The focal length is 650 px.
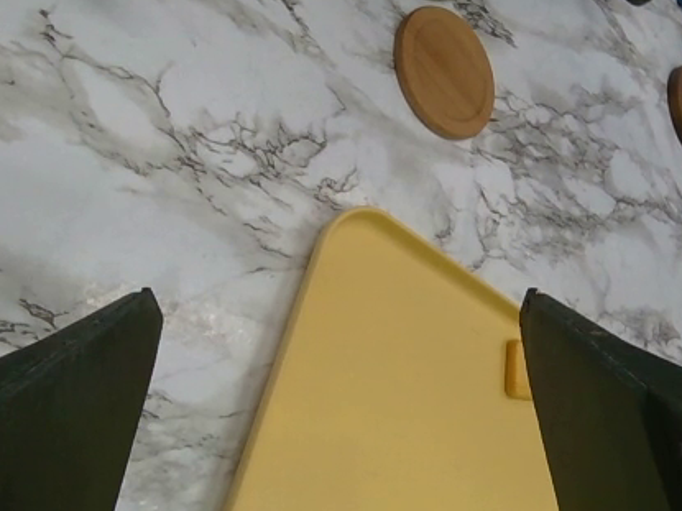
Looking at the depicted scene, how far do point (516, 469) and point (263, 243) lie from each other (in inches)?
8.73

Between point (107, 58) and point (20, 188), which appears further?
point (107, 58)

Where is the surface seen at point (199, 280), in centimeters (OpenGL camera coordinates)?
(-6.3, -1.1, -29.3)

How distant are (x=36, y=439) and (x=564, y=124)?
485 mm

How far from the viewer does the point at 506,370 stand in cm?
40.9

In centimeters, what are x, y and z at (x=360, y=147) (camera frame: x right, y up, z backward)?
(1.1, 6.2, -36.6)

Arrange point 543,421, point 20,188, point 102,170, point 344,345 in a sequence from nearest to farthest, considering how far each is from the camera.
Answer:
point 543,421 → point 20,188 → point 102,170 → point 344,345

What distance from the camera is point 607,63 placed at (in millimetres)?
571

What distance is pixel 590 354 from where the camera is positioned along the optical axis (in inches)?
4.13

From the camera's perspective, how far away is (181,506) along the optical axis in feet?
0.896

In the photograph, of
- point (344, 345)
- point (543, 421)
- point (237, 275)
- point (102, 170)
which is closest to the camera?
point (543, 421)

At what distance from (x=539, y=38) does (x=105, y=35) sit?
35.5cm

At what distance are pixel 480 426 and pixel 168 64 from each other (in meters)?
0.268

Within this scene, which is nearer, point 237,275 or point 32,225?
point 32,225

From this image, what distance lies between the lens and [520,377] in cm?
40.6

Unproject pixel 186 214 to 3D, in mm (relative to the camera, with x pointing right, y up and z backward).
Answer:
(-70, 19, -293)

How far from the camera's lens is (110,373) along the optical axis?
0.413 feet

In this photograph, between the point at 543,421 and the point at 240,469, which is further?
the point at 240,469

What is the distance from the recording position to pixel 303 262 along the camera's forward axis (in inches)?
12.95

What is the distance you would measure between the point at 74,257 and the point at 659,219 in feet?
1.714

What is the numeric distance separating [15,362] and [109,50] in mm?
213

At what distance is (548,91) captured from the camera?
19.70 inches

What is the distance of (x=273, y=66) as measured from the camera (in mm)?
335
